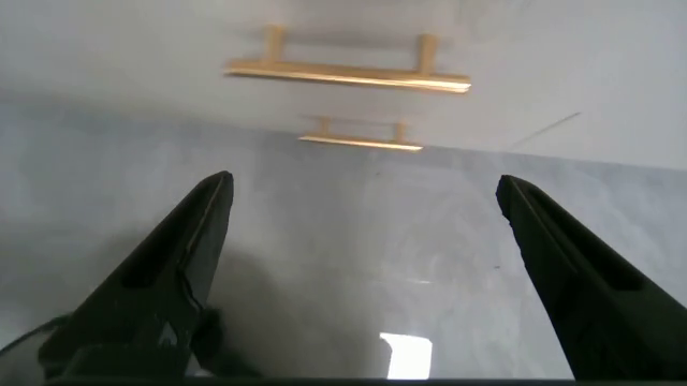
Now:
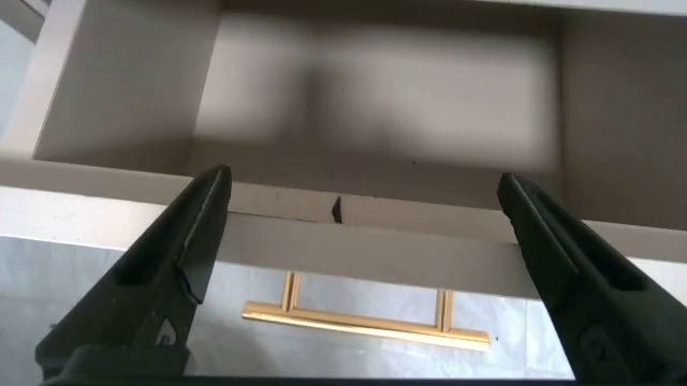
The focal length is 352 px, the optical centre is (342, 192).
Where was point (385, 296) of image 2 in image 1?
[386, 226]
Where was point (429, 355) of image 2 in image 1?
[429, 282]
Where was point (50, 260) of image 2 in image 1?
[67, 193]
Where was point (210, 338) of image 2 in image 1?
[220, 265]
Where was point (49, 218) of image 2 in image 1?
out of view
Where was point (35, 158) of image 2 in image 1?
out of view
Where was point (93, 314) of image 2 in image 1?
on the gripper
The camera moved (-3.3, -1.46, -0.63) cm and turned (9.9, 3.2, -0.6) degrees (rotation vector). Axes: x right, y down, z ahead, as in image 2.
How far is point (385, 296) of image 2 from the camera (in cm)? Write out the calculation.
Same point in image 1: (386, 226)
Lens distortion: small
Corrected for the turn = (386, 226) rotated by (-9.9, -3.2, 0.6) degrees = (367, 289)
Parallax in x = 367 - 385 = -18 px
Pixels from centre = 367 - 342 = 25 px
Depth = (focal length * move right - pixels from centre * move ahead) / parallax = (352 * (-3.3) - 25 * (-0.63)) / (-18) = (-1161.6 - (-15.75)) / (-18) = -1145.85 / (-18) = 63.7 cm
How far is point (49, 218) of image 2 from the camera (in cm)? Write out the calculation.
Same point in image 1: out of view, so can't triangulate
Depth ≈ 13.5 cm
